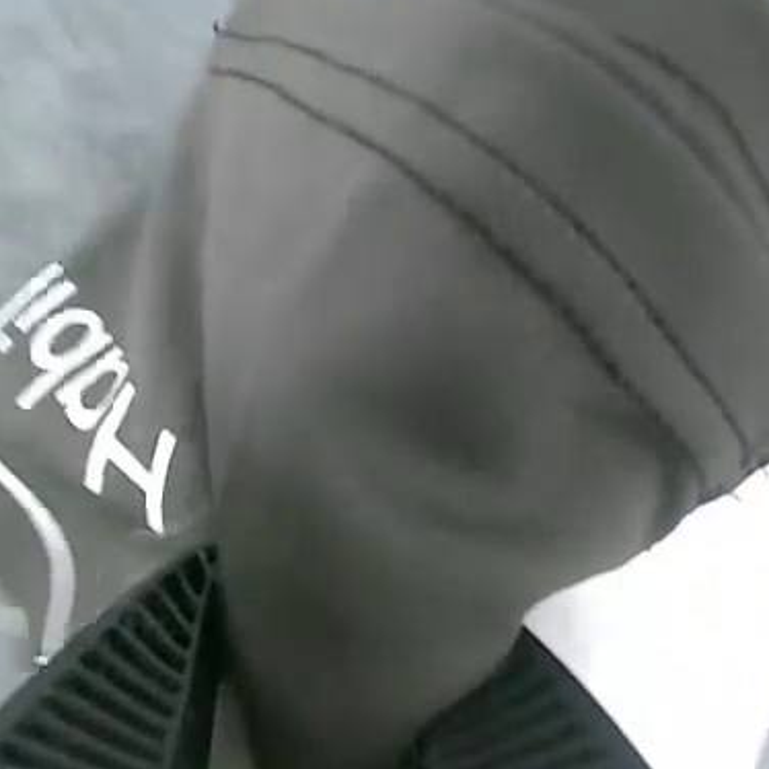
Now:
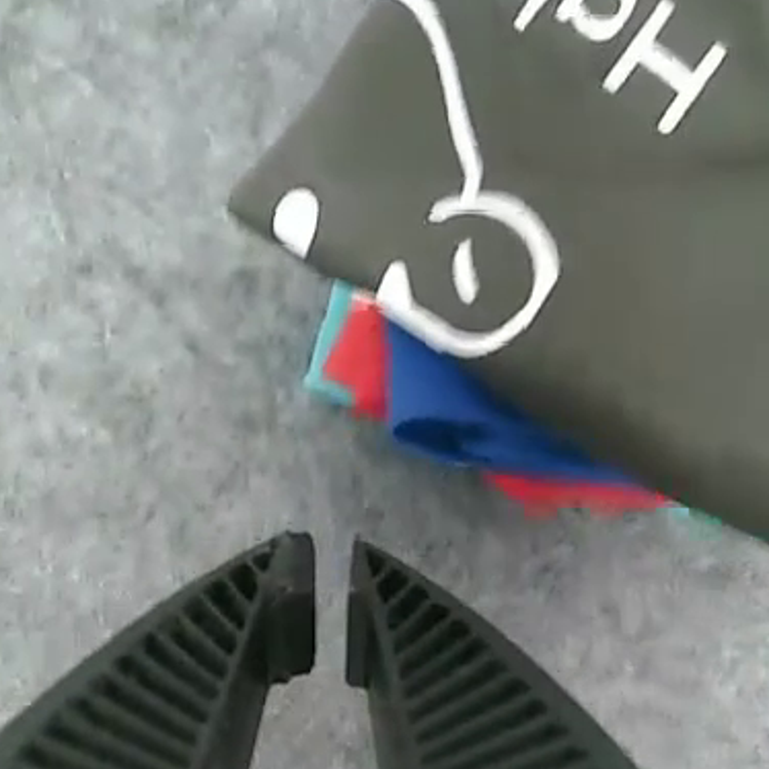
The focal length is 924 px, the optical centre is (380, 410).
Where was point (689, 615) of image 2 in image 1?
out of view
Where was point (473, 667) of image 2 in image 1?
on the gripper
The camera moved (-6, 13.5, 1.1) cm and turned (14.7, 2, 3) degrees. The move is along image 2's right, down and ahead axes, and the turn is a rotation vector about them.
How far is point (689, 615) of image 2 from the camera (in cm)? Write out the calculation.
Same point in image 1: out of view, so can't triangulate
Depth by eye ≈ 22.7 cm
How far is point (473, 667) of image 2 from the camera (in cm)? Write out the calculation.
Same point in image 1: it moves with the camera, so can't triangulate
Depth by eye ≈ 10.2 cm
